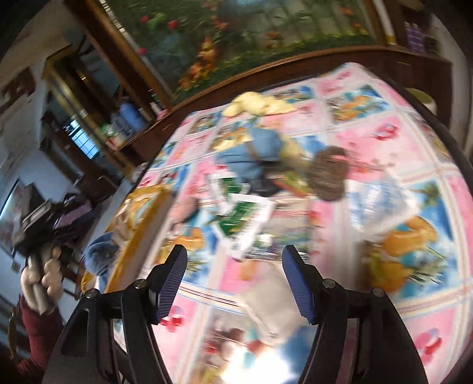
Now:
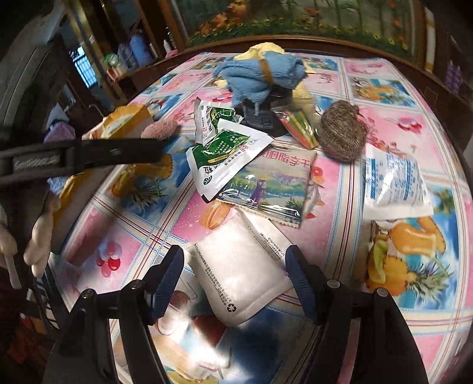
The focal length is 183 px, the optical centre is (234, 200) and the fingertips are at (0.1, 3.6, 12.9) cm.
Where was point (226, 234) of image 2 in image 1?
[259, 283]
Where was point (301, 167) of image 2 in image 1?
[300, 218]
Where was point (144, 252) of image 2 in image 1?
[201, 308]
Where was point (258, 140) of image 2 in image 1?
[265, 206]
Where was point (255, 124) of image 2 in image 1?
[258, 189]
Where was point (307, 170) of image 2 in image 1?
[305, 219]
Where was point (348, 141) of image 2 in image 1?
[331, 186]
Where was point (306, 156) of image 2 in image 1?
[302, 206]
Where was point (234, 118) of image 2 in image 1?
[241, 189]
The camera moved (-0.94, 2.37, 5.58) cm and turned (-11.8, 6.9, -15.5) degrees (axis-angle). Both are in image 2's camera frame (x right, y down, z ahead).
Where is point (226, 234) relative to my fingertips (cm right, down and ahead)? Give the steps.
In image 1: (259, 283)
Lens distortion: small
Corrected for the turn = (259, 283) rotated by (11.8, -6.9, 15.5) degrees = (220, 242)
Disparity in y = 242 - 234 = 8 px, too small to triangulate
Estimated depth ~ 13.3 cm
Right of the camera = (x - centre x) * depth / focal length = (226 - 234) * 13.3 / 183 = -0.6 cm
Down from the camera = (y - centre y) * depth / focal length = (234 - 200) * 13.3 / 183 = 2.5 cm
From the fingertips = (right, down, depth) - fingertips = (-0.6, 2.5, 13.3) - (0.1, 3.6, 12.9) = (-0.7, -1.1, 0.4) cm
Between the fingers? maybe
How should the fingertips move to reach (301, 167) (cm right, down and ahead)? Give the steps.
In image 1: (300, 218)
Lens distortion: small
Corrected for the turn = (300, 218) rotated by (11.8, -6.9, 15.5) degrees = (274, 194)
Disparity in x = 274 - 301 = -27 px
Pixels from centre = 274 - 234 = 40 px
Depth = (focal length * move right - pixels from centre * move ahead) / disparity = (183 * (-0.94) - 40 * 5.58) / (-27) = (-172.02 - 223.2) / (-27) = -395.22 / (-27) = 14.6 cm
Right of the camera ~ 5.6 cm
Down from the camera ~ -2.8 cm
From the fingertips = (right, down, depth) - fingertips = (5.6, -2.8, 14.6) - (0.1, 3.6, 12.9) = (5.5, -6.4, 1.7) cm
Between the fingers? no
